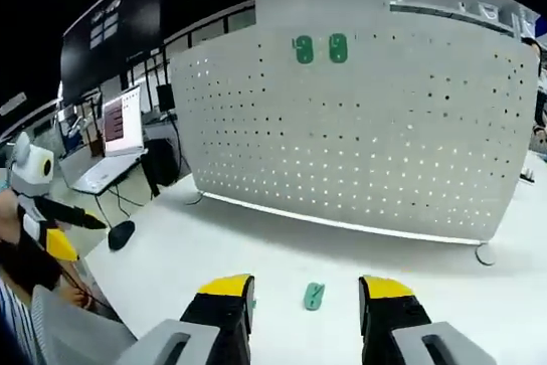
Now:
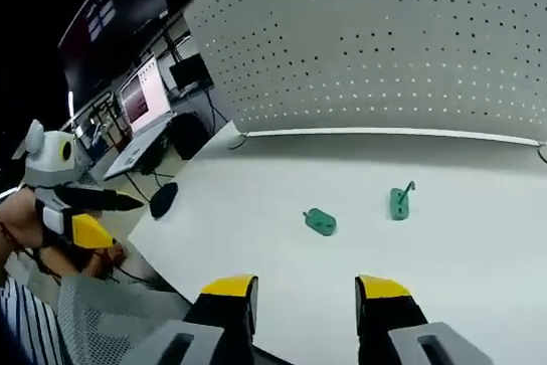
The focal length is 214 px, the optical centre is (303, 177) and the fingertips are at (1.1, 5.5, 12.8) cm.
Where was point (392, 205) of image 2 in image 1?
[306, 297]
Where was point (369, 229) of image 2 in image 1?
[292, 314]
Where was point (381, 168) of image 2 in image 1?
[316, 260]
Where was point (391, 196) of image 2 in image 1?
[307, 289]
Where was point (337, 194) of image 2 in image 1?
[271, 277]
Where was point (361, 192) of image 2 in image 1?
[286, 280]
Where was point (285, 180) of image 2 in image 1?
[225, 252]
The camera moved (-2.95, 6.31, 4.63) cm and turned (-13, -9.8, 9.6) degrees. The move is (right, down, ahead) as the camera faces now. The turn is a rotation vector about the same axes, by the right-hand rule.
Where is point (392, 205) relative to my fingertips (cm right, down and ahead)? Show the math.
In image 1: (306, 297)
Lens distortion: too large to triangulate
Depth by eye ≈ 23.8 cm
Right of the camera ≈ 10.7 cm
Down from the camera ≈ 3.3 cm
Offset = (right, down, depth) - fingertips = (10.7, 3.3, 23.8) - (1.1, 5.5, 12.8) = (9.6, -2.2, 11.0) cm
Between the fingers? no
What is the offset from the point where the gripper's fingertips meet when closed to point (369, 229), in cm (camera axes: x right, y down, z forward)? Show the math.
In image 1: (292, 314)
Lens distortion: too large to triangulate
Depth by eye ≈ 23.5 cm
Right of the camera ≈ 7.7 cm
Down from the camera ≈ 6.1 cm
Offset = (right, down, depth) - fingertips = (7.7, 6.1, 23.5) - (1.1, 5.5, 12.8) = (6.6, 0.6, 10.7) cm
Between the fingers? no
